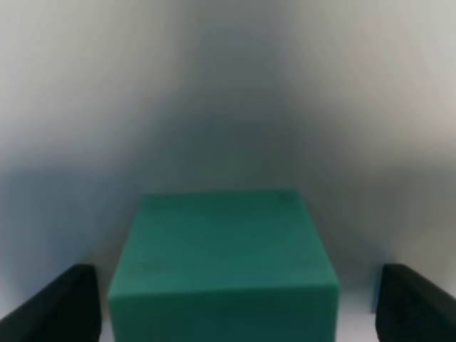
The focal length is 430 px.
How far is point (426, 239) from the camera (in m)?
0.121
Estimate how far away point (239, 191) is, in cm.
11.3
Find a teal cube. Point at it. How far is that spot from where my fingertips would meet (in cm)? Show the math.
Where the fingertips would meet: at (243, 279), depth ≈ 12.4 cm
Teal cube: at (229, 266), depth ≈ 8.3 cm
Forward = object depth - fingertip depth = 8.3 - 12.4 = -4.1 cm
Right of the fingertips ≈ -0.4 cm
Down from the fingertips ≈ -1.2 cm
Total distance = sqrt(forward^2 + right^2 + down^2) = sqrt((-4.1)^2 + (-0.4)^2 + (-1.2)^2) = 4.3 cm
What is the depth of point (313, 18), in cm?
9.5
